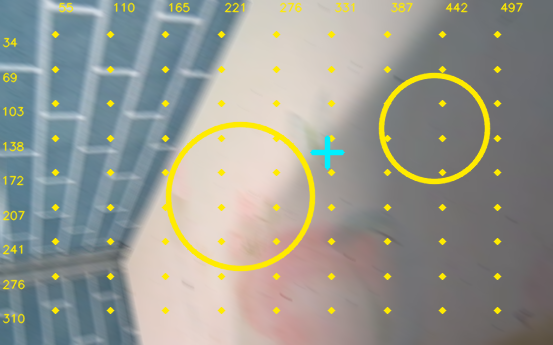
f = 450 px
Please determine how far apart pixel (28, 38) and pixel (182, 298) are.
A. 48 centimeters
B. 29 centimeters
B
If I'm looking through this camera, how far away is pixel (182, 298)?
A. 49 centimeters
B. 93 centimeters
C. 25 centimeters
A
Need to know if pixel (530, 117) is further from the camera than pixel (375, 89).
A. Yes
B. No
B
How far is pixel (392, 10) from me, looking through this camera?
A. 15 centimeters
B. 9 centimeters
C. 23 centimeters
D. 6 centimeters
C
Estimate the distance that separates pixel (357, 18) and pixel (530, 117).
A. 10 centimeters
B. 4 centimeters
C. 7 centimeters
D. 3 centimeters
A
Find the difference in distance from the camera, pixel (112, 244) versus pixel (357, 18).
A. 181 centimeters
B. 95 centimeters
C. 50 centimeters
C
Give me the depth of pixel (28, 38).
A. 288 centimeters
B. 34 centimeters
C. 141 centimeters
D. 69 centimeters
B
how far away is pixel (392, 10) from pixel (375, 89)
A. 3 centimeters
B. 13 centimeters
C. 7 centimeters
A
